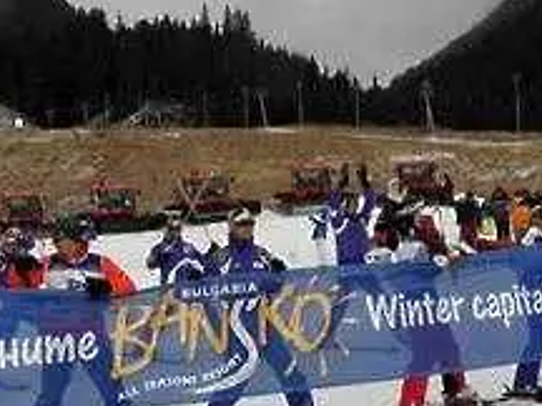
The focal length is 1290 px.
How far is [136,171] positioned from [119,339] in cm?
4073

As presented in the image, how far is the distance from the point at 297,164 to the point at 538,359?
125 ft

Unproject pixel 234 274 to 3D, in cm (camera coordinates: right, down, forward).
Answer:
(-29, 57, 1032)

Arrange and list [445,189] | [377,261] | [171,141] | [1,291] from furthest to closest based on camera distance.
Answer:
[171,141]
[445,189]
[377,261]
[1,291]

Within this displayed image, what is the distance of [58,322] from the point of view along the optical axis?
949 centimetres

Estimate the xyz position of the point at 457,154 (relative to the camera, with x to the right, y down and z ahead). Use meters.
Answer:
(7.04, -1.84, 50.76)

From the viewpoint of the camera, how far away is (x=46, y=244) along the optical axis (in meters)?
33.8

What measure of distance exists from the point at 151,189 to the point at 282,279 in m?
37.9

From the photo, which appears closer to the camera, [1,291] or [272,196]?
[1,291]

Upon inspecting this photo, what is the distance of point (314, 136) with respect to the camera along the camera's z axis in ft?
182

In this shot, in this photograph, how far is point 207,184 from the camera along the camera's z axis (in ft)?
137

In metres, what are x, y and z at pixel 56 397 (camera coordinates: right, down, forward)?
(-1.57, 1.43, 9.37)

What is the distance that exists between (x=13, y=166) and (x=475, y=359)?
41.8 meters

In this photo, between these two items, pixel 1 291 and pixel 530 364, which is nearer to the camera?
pixel 1 291

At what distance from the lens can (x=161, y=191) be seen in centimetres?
4746

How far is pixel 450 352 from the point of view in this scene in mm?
11125

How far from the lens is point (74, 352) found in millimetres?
9515

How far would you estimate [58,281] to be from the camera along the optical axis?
9.73 m

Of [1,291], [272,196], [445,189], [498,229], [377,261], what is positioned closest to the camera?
[1,291]

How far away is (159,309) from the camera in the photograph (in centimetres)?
990

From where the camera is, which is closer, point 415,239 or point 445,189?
point 415,239

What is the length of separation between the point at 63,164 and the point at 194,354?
1663 inches

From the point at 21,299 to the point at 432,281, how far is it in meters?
3.63
